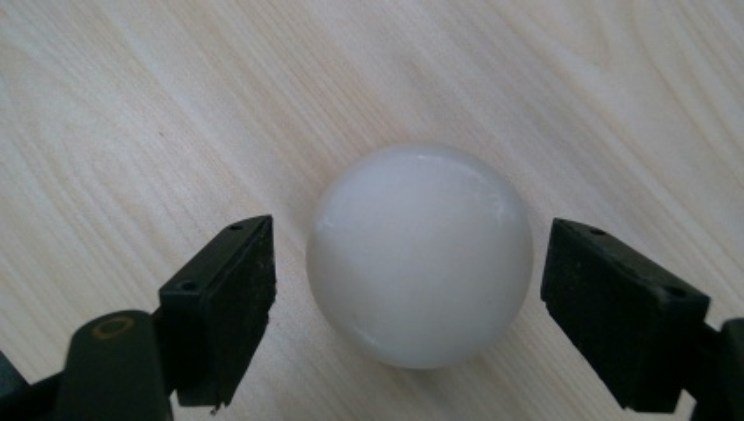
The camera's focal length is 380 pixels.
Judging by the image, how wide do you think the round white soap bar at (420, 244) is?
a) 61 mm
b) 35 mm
a)
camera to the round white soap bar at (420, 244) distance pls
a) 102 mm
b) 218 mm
a)
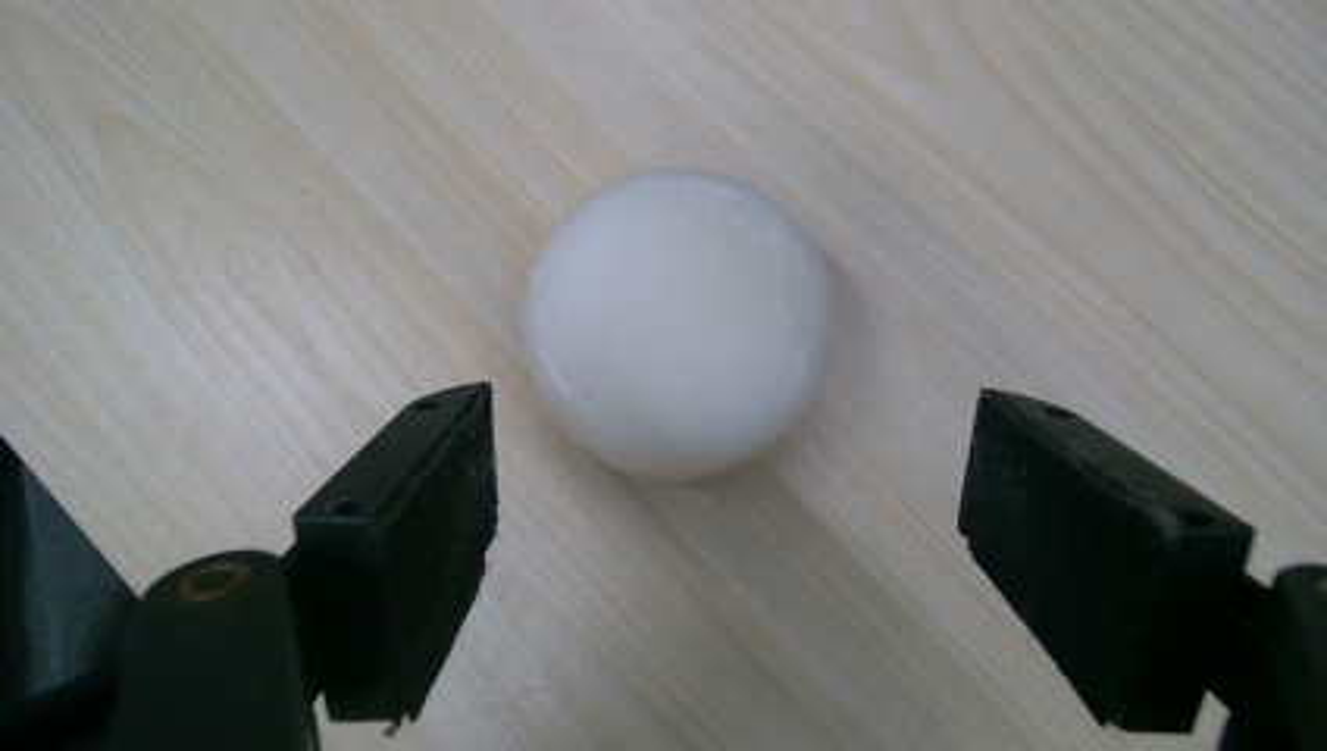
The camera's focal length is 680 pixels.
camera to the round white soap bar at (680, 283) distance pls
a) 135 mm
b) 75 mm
a)
